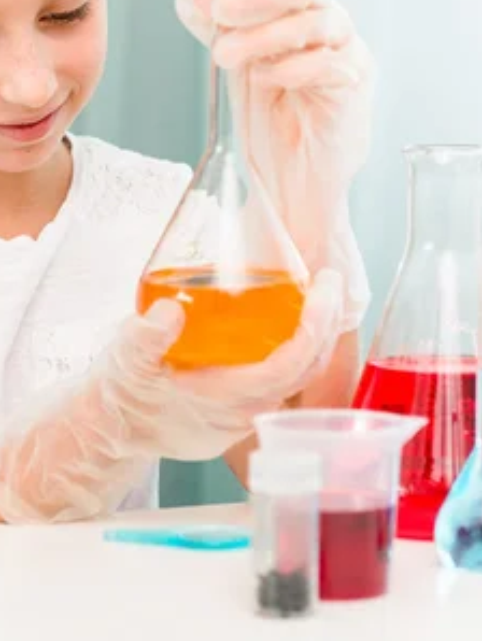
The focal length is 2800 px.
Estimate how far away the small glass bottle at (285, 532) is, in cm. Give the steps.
Edge pixels: (285, 450), (285, 617)
Actual size ~ 6.3 cm
Size in pixels = 617 - 450 = 167 px
Distance from the camera = focal length * actual size / size in pixels = 2800 * 6.3 / 167 = 105.6 cm
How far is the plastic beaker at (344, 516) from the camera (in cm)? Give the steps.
Edge pixels: (340, 409), (340, 600)
Actual size ~ 7.4 cm
Size in pixels = 600 - 409 = 191 px
Distance from the camera = focal length * actual size / size in pixels = 2800 * 7.4 / 191 = 108.5 cm
